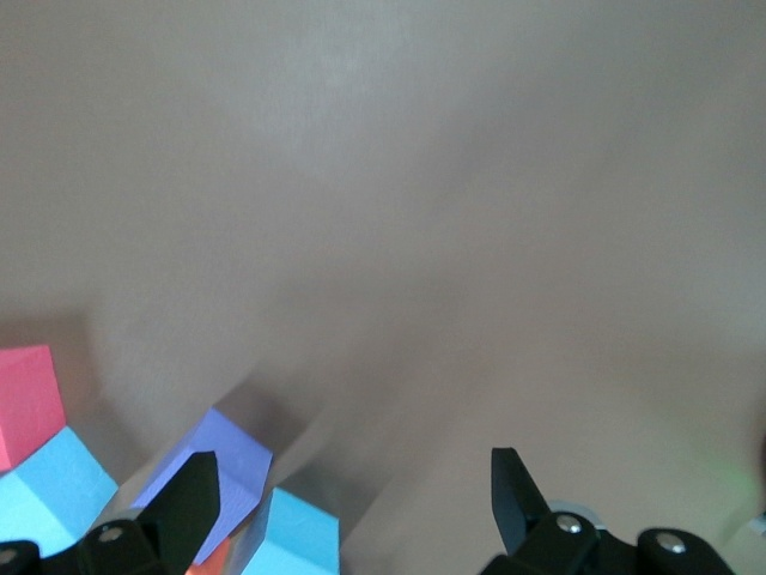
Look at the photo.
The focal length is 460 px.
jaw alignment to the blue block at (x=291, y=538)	Left 54 millimetres / down 132 millimetres.
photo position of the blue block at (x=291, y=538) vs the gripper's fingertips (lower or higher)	Lower.
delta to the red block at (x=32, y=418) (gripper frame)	Left 222 millimetres / down 42 millimetres / forward 138 millimetres.
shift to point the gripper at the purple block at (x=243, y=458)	Left 87 millimetres / down 75 millimetres.
